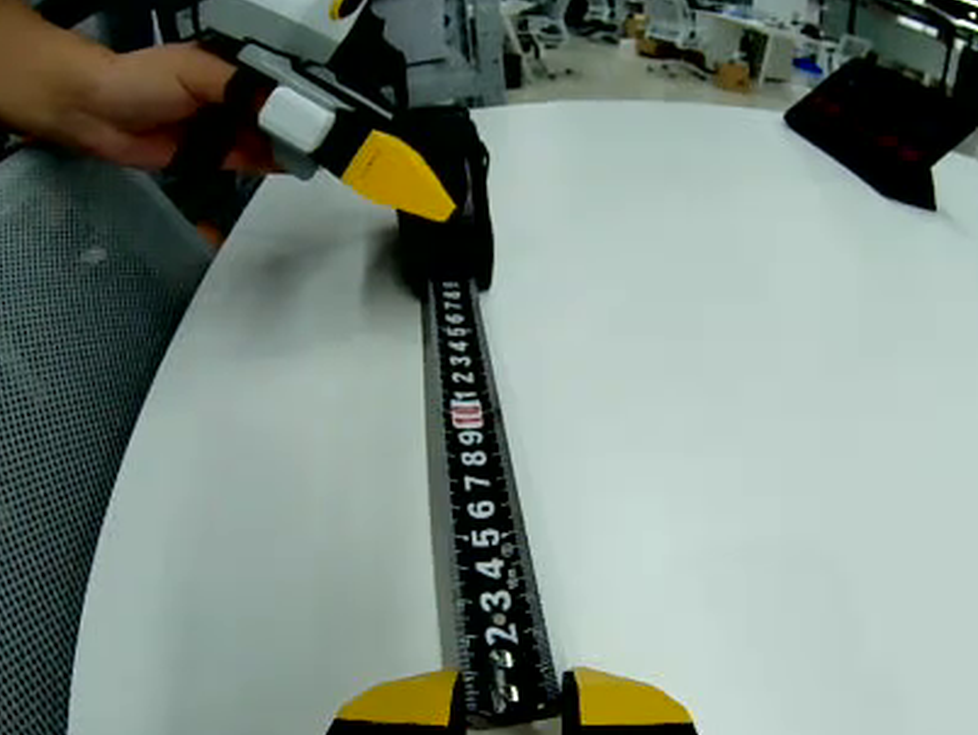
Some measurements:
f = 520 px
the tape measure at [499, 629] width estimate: 2.4 cm.
